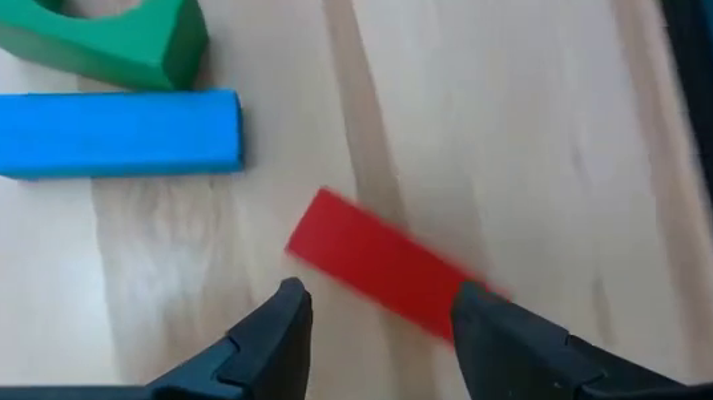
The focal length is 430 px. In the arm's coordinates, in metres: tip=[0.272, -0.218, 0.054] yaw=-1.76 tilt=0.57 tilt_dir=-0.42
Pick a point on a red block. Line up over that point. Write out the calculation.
Red block: pixel (379, 265)
Where the gripper would land: (352, 306)
Error right in the picture ≈ 0.008 m
Error up in the picture ≈ 0.015 m
Picture right, in the arm's axes = (cos(yaw), sin(yaw)) = (cos(-1.76), sin(-1.76)) = (-0.188, -0.982)
Picture up, in the arm's axes = (-sin(yaw), cos(yaw)) = (0.982, -0.188)
Move = error right × picture right + error up × picture up = 0.008 × (-0.188, -0.982) + 0.015 × (0.982, -0.188) = (0.013, -0.011) m
Goal = tip + move = (0.272, -0.218) + (0.013, -0.011) = (0.285, -0.229) m
Length of the move = √(0.013² + (-0.011)²) = 0.017 m
Lined up to begin with (within 0.02 m)? 0.017 < 0.02, so yes
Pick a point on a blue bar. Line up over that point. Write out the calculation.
Blue bar: pixel (115, 132)
Where the gripper would land: (352, 306)
Error right in the picture ≈ -0.077 m
Error up in the picture ≈ 0.052 m
Picture right, in the arm's axes = (cos(yaw), sin(yaw)) = (cos(-1.76), sin(-1.76)) = (-0.188, -0.982)
Picture up, in the arm's axes = (-sin(yaw), cos(yaw)) = (0.982, -0.188)
Move = error right × picture right + error up × picture up = -0.077 × (-0.188, -0.982) + 0.052 × (0.982, -0.188) = (0.066, 0.066) m
Goal = tip + move = (0.272, -0.218) + (0.066, 0.066) = (0.338, -0.152) m
Length of the move = √(0.066² + 0.066²) = 0.093 m
Lined up to begin with (within 0.02 m)? 0.093 ≥ 0.02, so no
